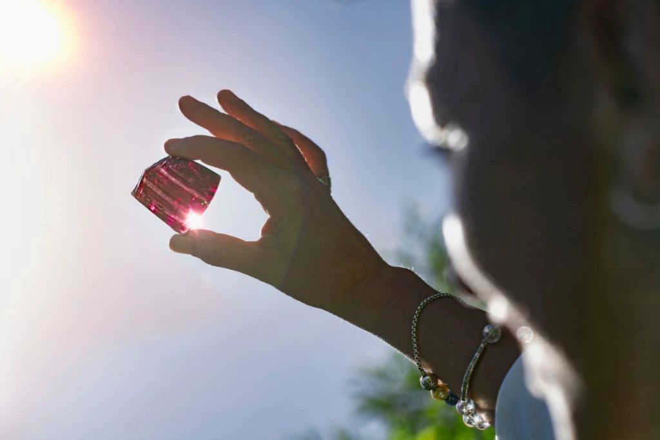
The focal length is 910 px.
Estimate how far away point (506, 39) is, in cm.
30.7
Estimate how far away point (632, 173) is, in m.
0.287
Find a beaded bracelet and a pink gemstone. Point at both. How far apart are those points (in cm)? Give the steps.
Beaded bracelet: at (441, 386), depth ≈ 48.7 cm
Pink gemstone: at (176, 190), depth ≈ 52.4 cm
Gap in the image plane ≈ 18.3 cm
Depth gap = 52.4 - 48.7 = 3.7 cm
Straight-line distance = √(gap in the image plane² + depth gap²) = √(18.3² + 3.7²) = 18.7 cm
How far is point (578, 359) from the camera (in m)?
0.298
